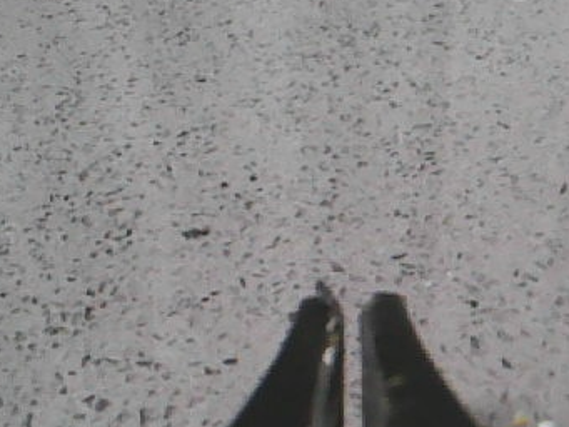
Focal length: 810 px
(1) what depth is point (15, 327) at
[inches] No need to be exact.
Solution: 7 inches
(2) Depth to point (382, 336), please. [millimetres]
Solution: 99 millimetres
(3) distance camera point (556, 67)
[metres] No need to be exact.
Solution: 0.24 metres
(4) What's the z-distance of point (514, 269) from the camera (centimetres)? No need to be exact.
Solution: 18 centimetres
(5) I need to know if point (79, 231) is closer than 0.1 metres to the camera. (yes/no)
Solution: no
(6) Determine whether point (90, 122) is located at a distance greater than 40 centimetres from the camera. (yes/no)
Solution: no
